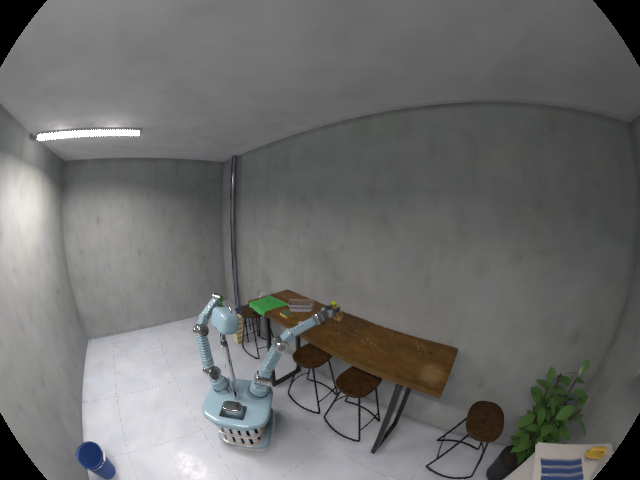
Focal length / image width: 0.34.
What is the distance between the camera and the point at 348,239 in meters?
1.848

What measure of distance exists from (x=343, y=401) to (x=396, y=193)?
2.049m

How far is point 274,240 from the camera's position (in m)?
2.558

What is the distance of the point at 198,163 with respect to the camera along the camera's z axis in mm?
3081

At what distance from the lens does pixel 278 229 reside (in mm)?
2486

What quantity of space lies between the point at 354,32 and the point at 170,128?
6.134 ft

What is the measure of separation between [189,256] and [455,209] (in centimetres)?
364.9

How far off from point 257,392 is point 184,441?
38.66 inches

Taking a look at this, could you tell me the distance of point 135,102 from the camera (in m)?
0.939

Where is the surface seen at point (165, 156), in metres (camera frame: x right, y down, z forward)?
(-2.316, -1.252, 2.548)

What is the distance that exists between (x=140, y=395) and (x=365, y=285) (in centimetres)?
268.1

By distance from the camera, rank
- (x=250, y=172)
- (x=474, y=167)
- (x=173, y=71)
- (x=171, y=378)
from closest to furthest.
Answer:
(x=173, y=71) → (x=474, y=167) → (x=171, y=378) → (x=250, y=172)

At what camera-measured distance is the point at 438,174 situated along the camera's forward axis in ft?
4.216

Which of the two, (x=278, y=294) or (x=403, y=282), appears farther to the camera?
(x=278, y=294)

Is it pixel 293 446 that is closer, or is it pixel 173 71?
pixel 173 71

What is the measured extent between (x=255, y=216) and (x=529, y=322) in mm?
3056

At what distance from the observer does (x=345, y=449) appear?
4.019 feet

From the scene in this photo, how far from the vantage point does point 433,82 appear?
93.1 cm

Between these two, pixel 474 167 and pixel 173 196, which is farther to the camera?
pixel 173 196

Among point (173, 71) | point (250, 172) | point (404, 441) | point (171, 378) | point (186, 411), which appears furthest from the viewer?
point (250, 172)

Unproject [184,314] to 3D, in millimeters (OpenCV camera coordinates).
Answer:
(-2355, 1295, 3153)

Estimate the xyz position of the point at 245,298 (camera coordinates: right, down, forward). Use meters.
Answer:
(-1.184, 0.930, 3.263)

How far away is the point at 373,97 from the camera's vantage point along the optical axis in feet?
4.134
